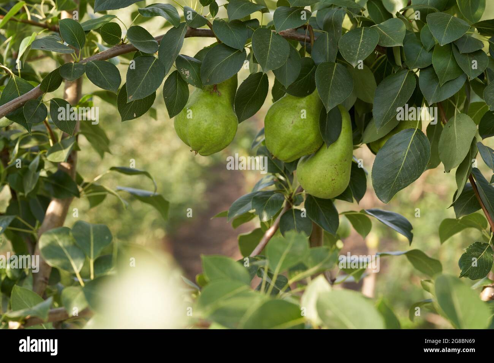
<question>What is the true 3D distance from the green leaf at (400,163) to the green pear at (328,164)? In mm, please. Use a full sentence.</question>
<answer>The real-world distance between the green leaf at (400,163) and the green pear at (328,164) is approximately 101 mm.</answer>
<question>What is the true 3D distance from the point at (314,111) to the point at (227,301)? In mm, please. Use a full sentence.</question>
<answer>The real-world distance between the point at (314,111) and the point at (227,301) is approximately 343 mm.</answer>
<question>What is the true 3D distance from the point at (225,128) to the point at (24,27)? In mm, please. Use a full sentence.</question>
<answer>The real-world distance between the point at (225,128) and the point at (24,27) is approximately 447 mm.</answer>
<question>distance from camera to the green pear at (328,164)? In mm, please. Use a full sentence.</question>
<answer>From the lens, the green pear at (328,164) is about 812 mm away.</answer>
<question>closer to camera: the point at (24,27) or the point at (225,128)? Use a full sentence.</question>
<answer>Comparing the point at (24,27) and the point at (225,128), the smaller distance from the camera belongs to the point at (225,128).</answer>
<question>Distance to the green leaf at (400,163) exceeds distance to the point at (227,301) by how much? In mm, please. Use a full sentence.</question>
<answer>The green leaf at (400,163) is more remote from the camera than the point at (227,301) by 227 mm.</answer>
